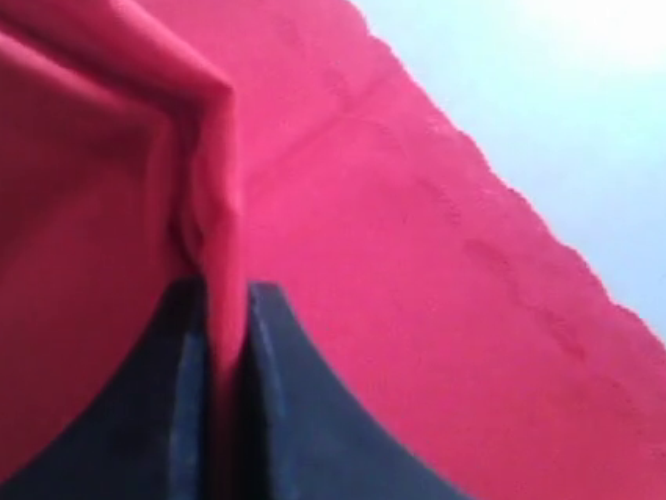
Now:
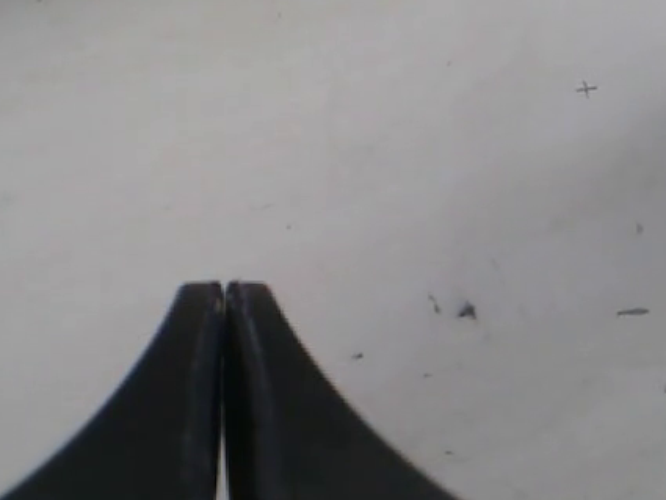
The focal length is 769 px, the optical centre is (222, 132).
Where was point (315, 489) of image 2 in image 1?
on the gripper
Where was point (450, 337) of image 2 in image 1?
out of view
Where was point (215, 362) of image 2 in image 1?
on the gripper
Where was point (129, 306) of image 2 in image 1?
out of view
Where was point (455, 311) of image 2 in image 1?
out of view
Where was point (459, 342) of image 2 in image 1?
out of view
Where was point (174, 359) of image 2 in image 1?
on the gripper
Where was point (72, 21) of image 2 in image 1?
out of view
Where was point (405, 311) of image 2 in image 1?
out of view
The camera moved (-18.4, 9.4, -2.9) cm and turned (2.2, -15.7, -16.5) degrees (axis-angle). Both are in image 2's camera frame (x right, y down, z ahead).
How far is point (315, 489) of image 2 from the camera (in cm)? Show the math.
Match in image 1: it moves with the camera, so can't triangulate
Depth by eye ≈ 6.6 cm
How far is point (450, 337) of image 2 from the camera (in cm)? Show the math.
Match in image 1: out of view, so can't triangulate
Depth by eye ≈ 32.8 cm
